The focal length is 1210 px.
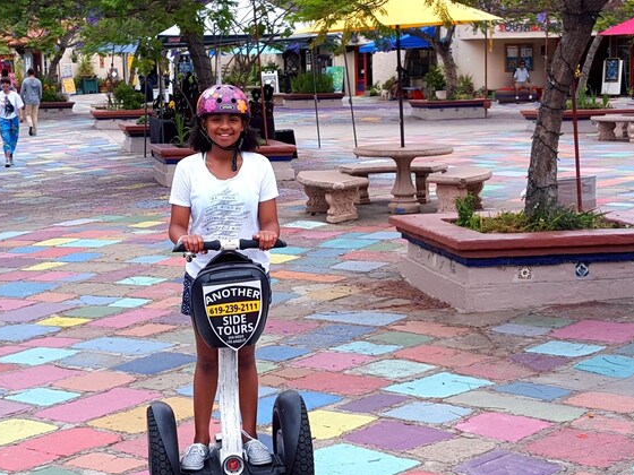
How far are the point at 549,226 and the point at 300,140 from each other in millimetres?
16777

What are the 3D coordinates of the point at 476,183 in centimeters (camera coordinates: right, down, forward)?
(163, -55, 1234)

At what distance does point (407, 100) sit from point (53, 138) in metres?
19.2

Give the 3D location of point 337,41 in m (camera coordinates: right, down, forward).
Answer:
(0.38, -3.56, 21.84)

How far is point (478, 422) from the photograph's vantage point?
224 inches

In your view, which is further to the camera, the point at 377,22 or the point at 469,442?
the point at 377,22

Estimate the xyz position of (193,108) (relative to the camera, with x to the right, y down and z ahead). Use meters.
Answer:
(-1.87, -1.95, 18.14)

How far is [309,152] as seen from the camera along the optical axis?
71.4 feet

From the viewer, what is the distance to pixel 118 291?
30.4ft

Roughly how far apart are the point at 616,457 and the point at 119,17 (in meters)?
12.0

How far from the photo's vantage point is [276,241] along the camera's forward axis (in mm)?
4339

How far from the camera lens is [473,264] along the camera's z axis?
7.98 metres

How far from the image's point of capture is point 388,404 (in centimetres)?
604

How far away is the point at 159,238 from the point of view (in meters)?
11.8

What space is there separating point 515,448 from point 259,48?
15.5 m

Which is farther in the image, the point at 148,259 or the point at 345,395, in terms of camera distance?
the point at 148,259

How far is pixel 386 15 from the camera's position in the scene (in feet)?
42.0

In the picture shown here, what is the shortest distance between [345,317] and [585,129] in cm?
1783

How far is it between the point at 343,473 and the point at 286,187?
35.9 ft

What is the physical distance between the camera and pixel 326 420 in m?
5.79

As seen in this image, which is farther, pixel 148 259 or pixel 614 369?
pixel 148 259

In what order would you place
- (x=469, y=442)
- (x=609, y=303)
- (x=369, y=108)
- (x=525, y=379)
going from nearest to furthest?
(x=469, y=442) < (x=525, y=379) < (x=609, y=303) < (x=369, y=108)

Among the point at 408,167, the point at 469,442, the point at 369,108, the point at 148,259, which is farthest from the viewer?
the point at 369,108
